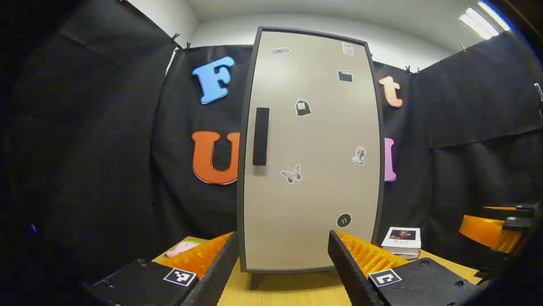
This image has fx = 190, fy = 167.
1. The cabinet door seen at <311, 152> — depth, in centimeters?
41.2 cm.
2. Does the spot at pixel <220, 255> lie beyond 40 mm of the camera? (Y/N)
Y.
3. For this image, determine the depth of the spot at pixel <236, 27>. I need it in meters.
1.193 m.
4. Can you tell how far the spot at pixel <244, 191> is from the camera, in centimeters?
40.0 cm.
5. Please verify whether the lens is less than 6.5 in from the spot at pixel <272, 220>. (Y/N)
N.
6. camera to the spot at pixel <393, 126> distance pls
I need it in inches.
32.7 in.
